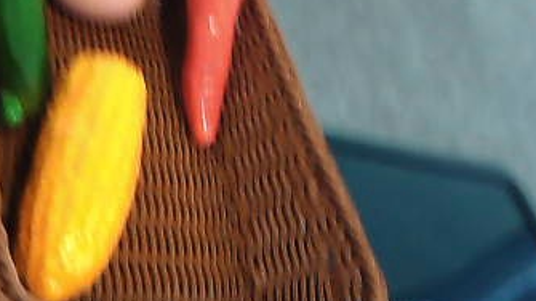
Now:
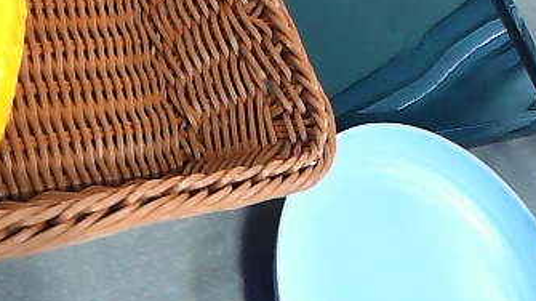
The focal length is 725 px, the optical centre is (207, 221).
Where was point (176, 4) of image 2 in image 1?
[255, 187]
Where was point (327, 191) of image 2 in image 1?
out of view
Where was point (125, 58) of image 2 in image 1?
[206, 223]
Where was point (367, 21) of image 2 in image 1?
[415, 228]
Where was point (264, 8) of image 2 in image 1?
[331, 196]
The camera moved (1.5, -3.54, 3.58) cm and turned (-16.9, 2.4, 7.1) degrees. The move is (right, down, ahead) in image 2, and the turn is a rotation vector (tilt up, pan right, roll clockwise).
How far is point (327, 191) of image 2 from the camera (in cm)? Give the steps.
Match in image 1: out of view, so can't triangulate
Depth by eye ~ 38.1 cm
